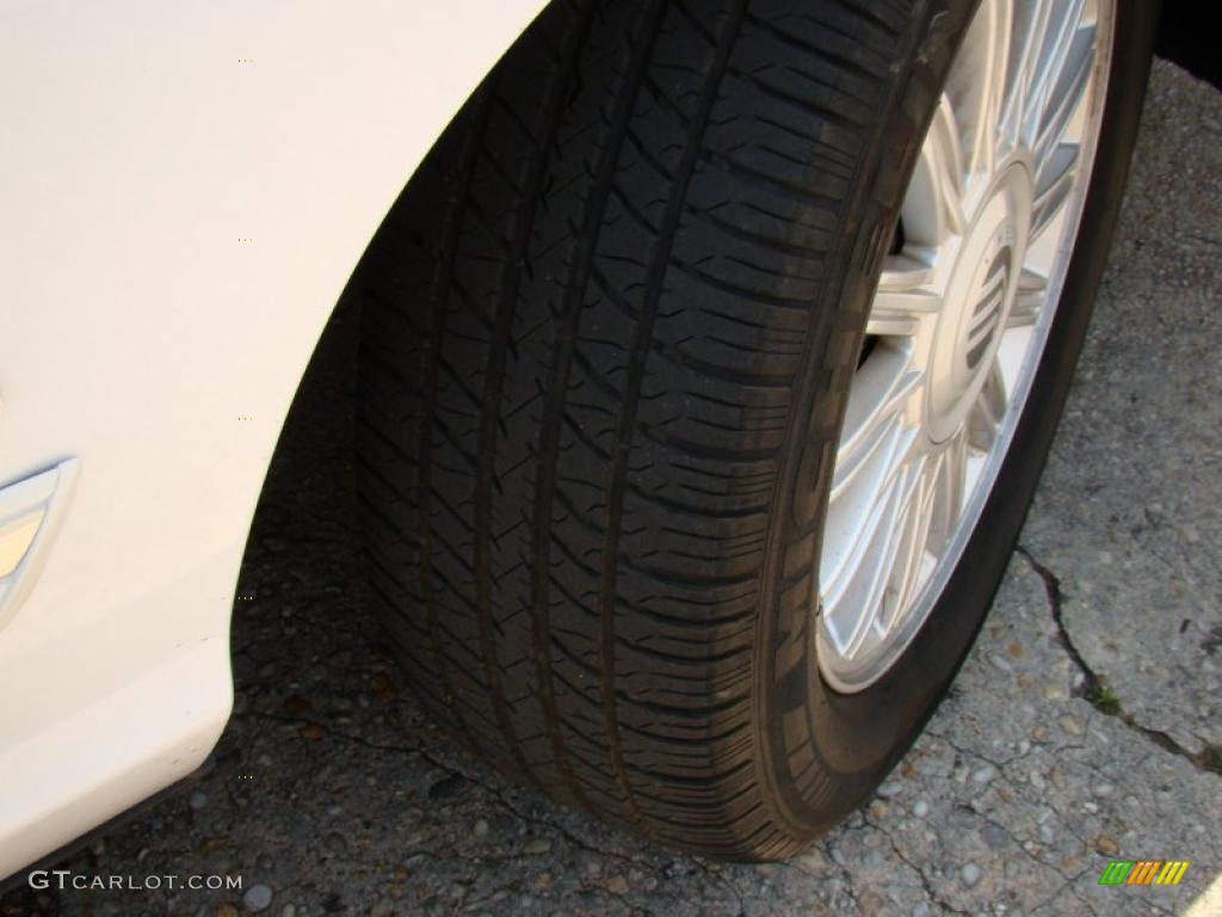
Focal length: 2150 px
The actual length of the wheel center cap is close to 15.6 cm.
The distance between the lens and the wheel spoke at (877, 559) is 115.8 cm.
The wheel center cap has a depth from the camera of 114.3 cm.
